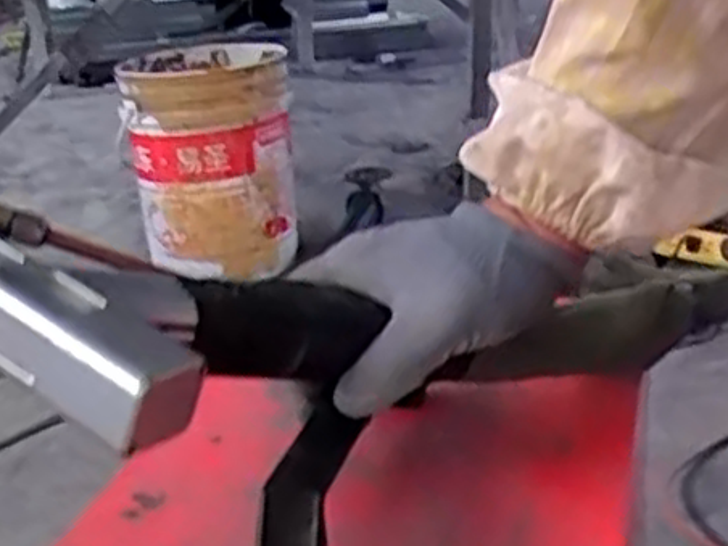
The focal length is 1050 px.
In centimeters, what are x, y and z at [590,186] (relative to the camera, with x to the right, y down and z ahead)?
(9.6, -3.7, 45.6)

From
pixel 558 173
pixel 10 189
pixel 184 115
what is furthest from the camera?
pixel 10 189

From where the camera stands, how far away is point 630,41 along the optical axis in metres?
0.451

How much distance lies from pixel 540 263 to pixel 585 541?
0.123m

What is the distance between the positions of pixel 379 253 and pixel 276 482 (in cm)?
11.4

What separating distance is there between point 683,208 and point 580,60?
78mm

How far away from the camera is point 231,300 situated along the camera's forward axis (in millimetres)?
428

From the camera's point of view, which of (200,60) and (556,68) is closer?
(556,68)

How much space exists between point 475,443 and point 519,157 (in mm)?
169

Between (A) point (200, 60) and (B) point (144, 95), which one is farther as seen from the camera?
(A) point (200, 60)

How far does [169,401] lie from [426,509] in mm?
178

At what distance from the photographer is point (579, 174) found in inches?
17.83

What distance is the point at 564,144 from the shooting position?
44.8 centimetres

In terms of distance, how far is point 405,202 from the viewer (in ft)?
7.165

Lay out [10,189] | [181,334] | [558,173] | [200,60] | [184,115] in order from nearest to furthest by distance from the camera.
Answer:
[181,334] < [558,173] < [184,115] < [200,60] < [10,189]

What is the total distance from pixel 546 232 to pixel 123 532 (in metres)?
0.240

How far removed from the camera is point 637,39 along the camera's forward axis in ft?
1.478

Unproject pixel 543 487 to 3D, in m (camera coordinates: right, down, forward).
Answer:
(0.084, 0.101, 0.498)

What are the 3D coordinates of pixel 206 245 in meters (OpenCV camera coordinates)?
(-0.261, -0.046, 1.729)

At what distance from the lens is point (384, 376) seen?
44.9cm

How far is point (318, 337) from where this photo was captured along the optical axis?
44.5cm

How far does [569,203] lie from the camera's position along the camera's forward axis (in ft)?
1.522

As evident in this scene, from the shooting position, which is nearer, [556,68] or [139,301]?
[139,301]
